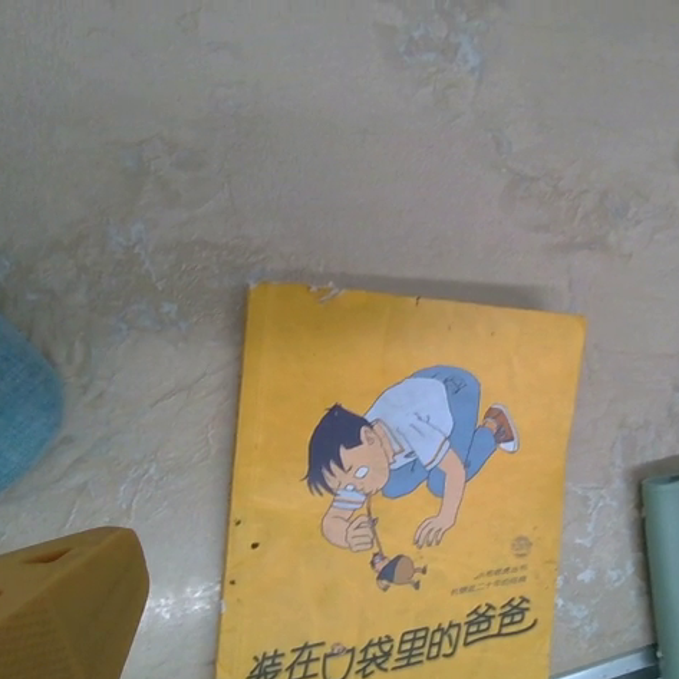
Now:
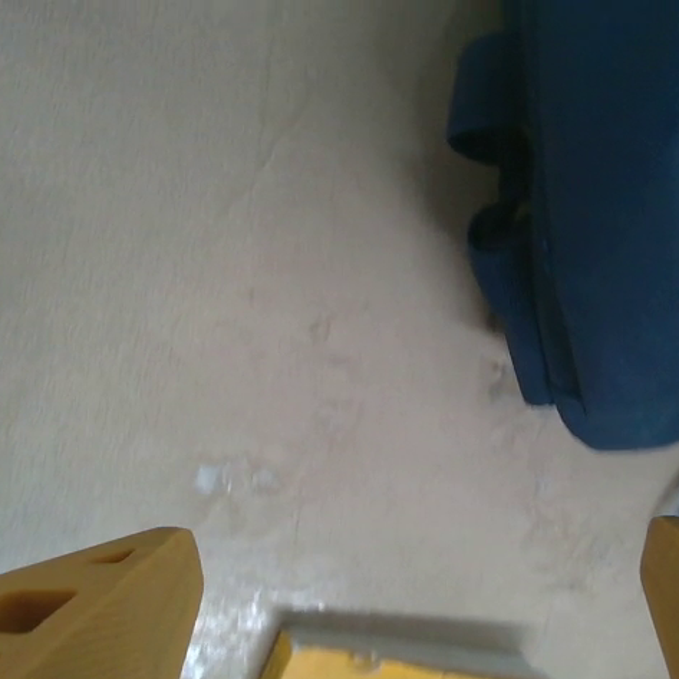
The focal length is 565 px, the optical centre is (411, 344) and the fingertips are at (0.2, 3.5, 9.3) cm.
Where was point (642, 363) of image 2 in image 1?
out of view
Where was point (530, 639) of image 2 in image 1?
[556, 302]
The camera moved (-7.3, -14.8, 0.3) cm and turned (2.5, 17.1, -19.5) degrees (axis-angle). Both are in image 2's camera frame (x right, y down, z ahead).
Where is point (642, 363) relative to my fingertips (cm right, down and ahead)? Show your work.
Match in image 1: out of view, so can't triangulate
Depth by eye ≈ 14.8 cm
Right of the camera = (x − centre x) × depth / focal length = (642 − 411) × 14.8 / 565 = 6.1 cm
Down from the camera = (y − centre y) × depth / focal length = (363 − 344) × 14.8 / 565 = 0.5 cm
From the fingertips = (right, down, depth) − fingertips = (6.1, 0.5, 14.8) − (0.2, 3.5, 9.3) = (5.9, -3.0, 5.5) cm
Between the fingers? no
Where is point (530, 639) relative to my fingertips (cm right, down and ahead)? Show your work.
Match in image 1: (556, 302)
Lens distortion: small
With the camera's turn undone = (556, 302) rotated by (-2.5, -17.1, 19.5) degrees = (389, 348)
Disparity in y = 348 − 639 = -291 px
Pixels from centre = 348 − 344 = 4 px
Depth = (focal length × move down − pixels from centre × move ahead) / disparity = (565 × (-14.8) − 4 × 0.3) / (-291) = (-8362 − 1.2) / (-291) = -8363.2 / (-291) = 28.7 cm
Right of the camera = (x − centre x) × depth / focal length = (530 − 411) × 28.7 / 565 = 6.0 cm
Down from the camera = (y − centre y) × depth / focal length = (639 − 344) × 28.7 / 565 = 15.0 cm
From the fingertips = (right, down, depth) − fingertips = (6.0, 15.0, 28.7) − (0.2, 3.5, 9.3) = (5.8, 11.5, 19.4) cm
Between the fingers? no
